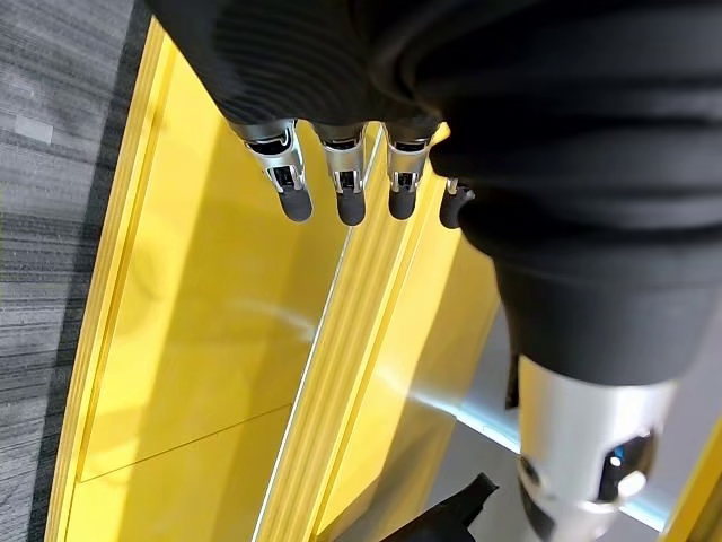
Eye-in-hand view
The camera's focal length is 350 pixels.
I wonder if point (422,151) is further away from the camera than point (627,452). True or false?
Answer:
true
Please determine whether point (143,194) is closer to the camera than point (231,265). True or false?
Answer:
true
Please verify whether the lens is less than 90 cm from point (49,391). True or false?
Answer:
true
